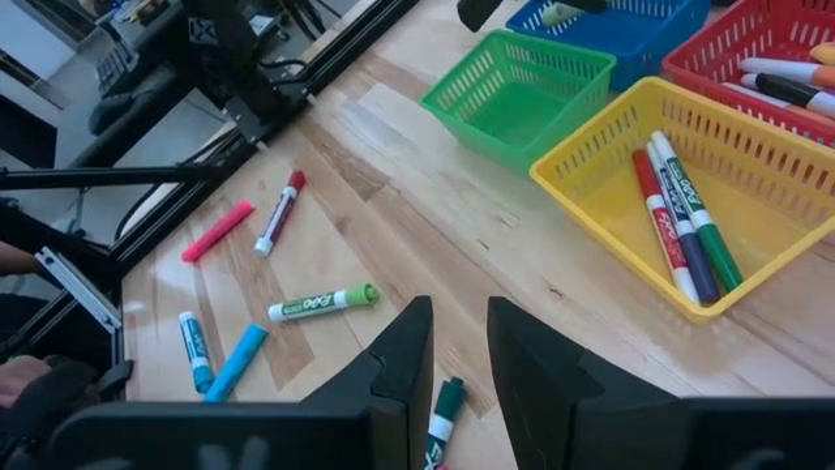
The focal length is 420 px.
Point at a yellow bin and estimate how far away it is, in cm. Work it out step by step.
Pixel: (761, 171)
Opposite edges: (622, 260), (758, 120)
Size in the image = √((758 − 622)² + (260 − 120)²) = 195 px
Actual size ≈ 11.6 cm
Depth = focal length × actual size / size in the image = 420 × 11.6 / 195 = 25.0 cm
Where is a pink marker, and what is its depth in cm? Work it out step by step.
Pixel: (227, 222)
Opposite edges: (185, 260), (250, 202)
Size in the image = √((250 − 185)² + (260 − 202)²) = 87 px
Actual size ≈ 11.9 cm
Depth = focal length × actual size / size in the image = 420 × 11.9 / 87 = 57.4 cm
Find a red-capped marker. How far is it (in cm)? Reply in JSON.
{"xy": [268, 239], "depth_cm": 50.1}
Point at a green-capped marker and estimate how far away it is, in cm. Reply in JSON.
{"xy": [358, 295], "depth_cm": 38.2}
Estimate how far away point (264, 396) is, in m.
0.393
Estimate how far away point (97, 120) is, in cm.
92.8
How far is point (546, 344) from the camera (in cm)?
7.7
